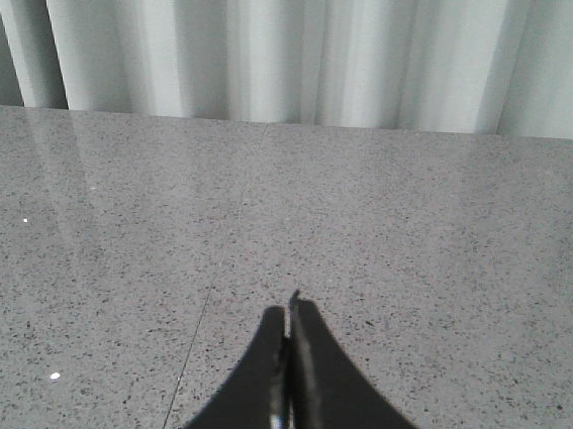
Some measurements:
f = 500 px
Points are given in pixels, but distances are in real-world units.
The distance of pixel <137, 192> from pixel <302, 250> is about 7 inches.
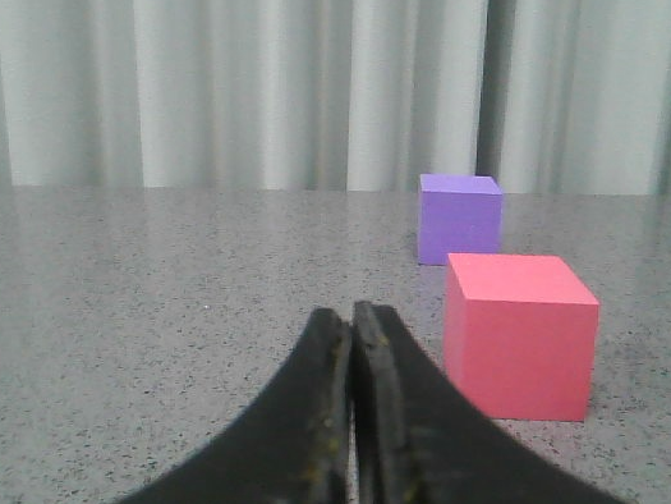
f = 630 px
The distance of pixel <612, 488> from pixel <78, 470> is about 9 inches.
